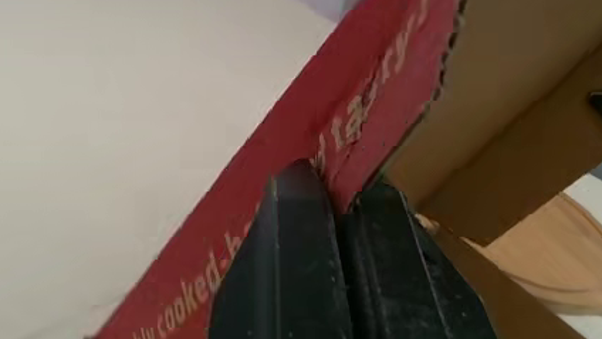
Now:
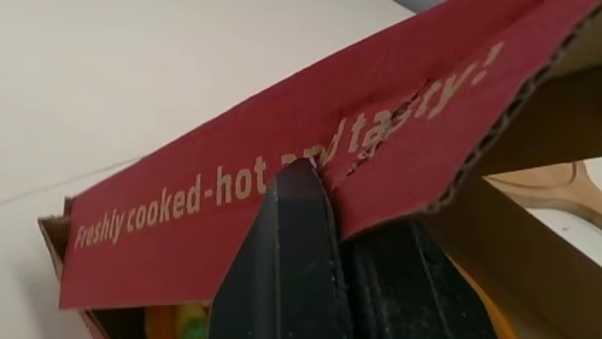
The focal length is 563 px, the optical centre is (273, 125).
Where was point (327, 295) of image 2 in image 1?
on the gripper
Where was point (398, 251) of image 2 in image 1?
on the gripper
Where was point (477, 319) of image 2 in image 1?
on the gripper
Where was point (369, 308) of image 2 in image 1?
on the gripper
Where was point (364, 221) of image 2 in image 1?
on the gripper
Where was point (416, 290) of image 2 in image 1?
on the gripper
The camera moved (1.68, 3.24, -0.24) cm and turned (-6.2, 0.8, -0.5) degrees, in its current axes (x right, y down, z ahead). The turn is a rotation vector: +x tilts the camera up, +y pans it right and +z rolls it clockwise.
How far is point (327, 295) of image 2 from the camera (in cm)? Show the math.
In image 1: it moves with the camera, so can't triangulate
Depth ≈ 6.2 cm
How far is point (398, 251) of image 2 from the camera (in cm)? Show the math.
In image 1: it moves with the camera, so can't triangulate
Depth ≈ 6.8 cm
